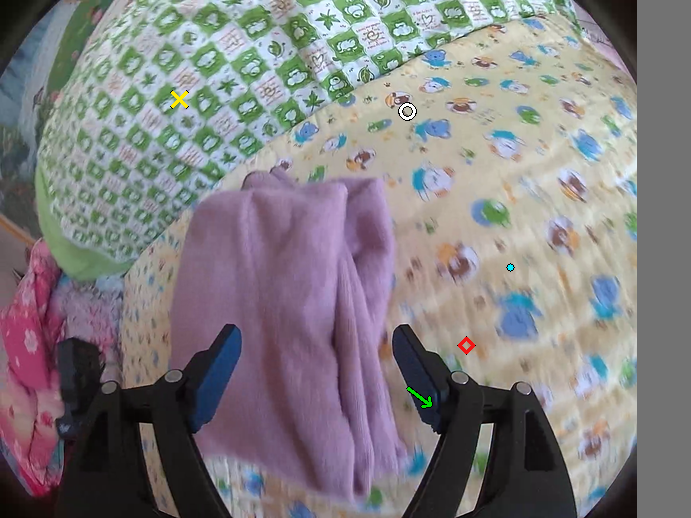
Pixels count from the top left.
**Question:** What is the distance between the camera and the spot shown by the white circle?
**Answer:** Approx. 208 mm

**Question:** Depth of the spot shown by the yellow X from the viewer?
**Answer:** Approx. 243 mm

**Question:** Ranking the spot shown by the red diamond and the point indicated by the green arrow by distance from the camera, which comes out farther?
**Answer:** The spot shown by the red diamond

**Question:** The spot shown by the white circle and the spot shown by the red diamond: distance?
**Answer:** Approx. 225 mm

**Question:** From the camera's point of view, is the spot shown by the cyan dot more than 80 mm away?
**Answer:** Yes

